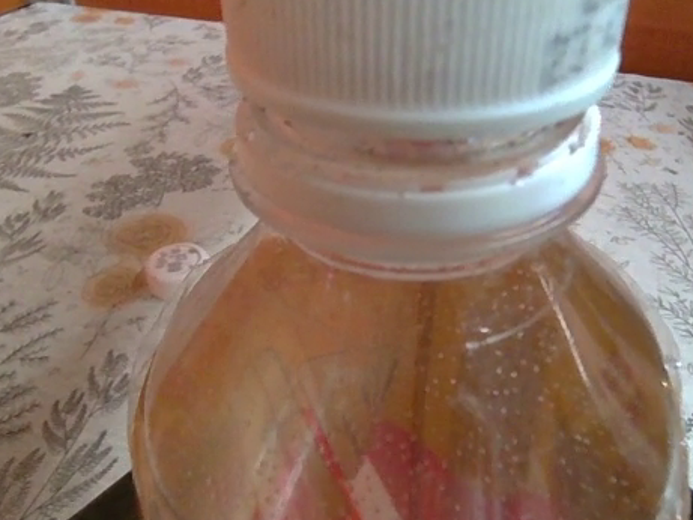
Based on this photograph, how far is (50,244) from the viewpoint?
1.016 feet

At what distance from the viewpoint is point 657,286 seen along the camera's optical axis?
29.2cm

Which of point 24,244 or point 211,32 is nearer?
point 24,244

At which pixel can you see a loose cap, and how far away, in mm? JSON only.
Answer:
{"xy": [176, 269], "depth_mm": 278}

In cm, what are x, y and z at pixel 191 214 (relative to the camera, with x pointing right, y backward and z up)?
(-8.6, -33.4, 2.6)

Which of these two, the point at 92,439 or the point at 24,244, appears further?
the point at 24,244

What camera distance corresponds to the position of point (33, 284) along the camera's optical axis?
286 mm

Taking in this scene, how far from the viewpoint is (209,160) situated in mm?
382

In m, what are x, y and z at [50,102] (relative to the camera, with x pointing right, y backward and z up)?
(-0.218, -0.442, 0.116)

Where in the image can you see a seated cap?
(423, 5)

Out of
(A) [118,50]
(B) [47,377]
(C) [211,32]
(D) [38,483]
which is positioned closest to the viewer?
(D) [38,483]

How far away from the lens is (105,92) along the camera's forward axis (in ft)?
1.508

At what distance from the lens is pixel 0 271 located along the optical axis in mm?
293

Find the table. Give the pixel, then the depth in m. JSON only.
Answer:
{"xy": [24, 185], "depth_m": 0.353}

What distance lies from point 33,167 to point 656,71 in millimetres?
564

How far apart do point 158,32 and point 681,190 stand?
485mm

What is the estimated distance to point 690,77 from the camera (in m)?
0.569

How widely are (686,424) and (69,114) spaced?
424 millimetres

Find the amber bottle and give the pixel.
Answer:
(408, 471)

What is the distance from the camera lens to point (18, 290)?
28.2 centimetres

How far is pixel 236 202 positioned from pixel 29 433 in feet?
0.538
